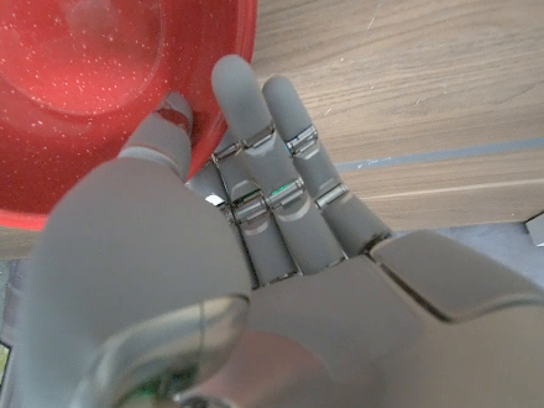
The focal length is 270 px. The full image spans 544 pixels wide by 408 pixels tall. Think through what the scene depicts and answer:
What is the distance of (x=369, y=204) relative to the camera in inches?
18.94

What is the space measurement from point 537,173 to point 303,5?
1.374 feet

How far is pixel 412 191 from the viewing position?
1.465ft

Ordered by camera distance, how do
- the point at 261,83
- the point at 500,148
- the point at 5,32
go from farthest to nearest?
the point at 500,148 > the point at 261,83 > the point at 5,32

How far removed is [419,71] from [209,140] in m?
0.21

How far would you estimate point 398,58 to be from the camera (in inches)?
9.28

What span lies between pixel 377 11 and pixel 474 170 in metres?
0.29

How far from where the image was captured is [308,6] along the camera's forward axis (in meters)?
0.19

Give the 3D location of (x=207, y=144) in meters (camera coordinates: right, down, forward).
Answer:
(-0.029, -0.024, 0.118)

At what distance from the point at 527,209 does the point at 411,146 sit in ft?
1.15

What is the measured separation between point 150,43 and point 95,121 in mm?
55

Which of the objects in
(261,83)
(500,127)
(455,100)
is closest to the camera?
(261,83)

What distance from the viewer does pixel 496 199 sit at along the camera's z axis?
1.601ft

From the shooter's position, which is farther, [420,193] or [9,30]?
[420,193]

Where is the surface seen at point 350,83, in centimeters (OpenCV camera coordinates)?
(6.8, -9.7, 25.3)

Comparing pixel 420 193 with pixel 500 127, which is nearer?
pixel 500 127

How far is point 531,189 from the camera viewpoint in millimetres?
465

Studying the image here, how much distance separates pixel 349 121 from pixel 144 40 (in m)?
0.21

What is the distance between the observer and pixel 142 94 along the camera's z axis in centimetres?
16.4

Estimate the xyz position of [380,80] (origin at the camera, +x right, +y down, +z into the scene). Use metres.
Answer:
(0.093, -0.099, 0.253)

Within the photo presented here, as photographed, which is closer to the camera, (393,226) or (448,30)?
(448,30)

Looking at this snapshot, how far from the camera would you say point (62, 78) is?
5.98 inches

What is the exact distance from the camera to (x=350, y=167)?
1.226 ft
